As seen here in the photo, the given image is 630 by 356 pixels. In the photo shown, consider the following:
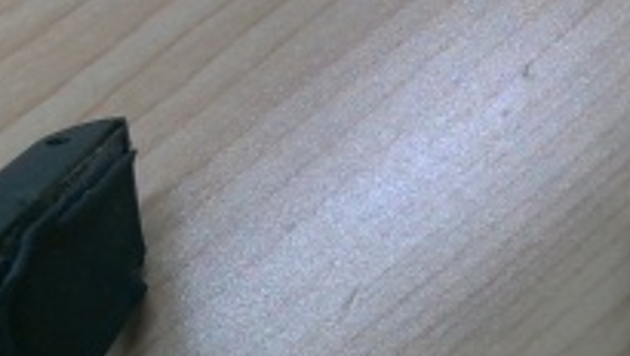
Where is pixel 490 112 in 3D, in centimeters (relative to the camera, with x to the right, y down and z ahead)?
(3.0, -1.1, 11.2)

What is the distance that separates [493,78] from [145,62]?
6.1cm

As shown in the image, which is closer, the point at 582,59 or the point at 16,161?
the point at 16,161

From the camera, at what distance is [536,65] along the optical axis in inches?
4.53

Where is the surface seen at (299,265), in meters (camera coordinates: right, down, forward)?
(-0.002, 0.013, 0.103)

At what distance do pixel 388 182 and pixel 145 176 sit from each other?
1.54 inches

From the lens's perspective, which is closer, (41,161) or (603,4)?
(41,161)

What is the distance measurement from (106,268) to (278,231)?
0.03m

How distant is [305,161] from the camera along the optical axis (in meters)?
0.11

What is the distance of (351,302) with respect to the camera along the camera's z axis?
100 millimetres

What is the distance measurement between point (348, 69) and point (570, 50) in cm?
4.0

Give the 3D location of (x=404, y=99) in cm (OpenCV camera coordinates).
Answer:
(1.5, -1.3, 11.3)

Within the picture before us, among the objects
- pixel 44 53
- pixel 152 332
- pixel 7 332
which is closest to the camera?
pixel 7 332

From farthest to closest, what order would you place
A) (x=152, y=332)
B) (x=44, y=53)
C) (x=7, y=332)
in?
(x=44, y=53), (x=152, y=332), (x=7, y=332)

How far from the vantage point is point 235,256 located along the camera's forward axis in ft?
0.34

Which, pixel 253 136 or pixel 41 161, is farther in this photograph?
pixel 253 136

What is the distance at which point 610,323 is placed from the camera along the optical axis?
0.317 ft

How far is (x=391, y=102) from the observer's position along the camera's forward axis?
113 millimetres

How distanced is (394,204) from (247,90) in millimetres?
32

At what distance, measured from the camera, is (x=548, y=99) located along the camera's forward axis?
0.11 meters

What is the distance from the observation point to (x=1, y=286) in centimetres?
6.4

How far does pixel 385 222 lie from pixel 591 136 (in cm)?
3.8

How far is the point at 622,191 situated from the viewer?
105mm
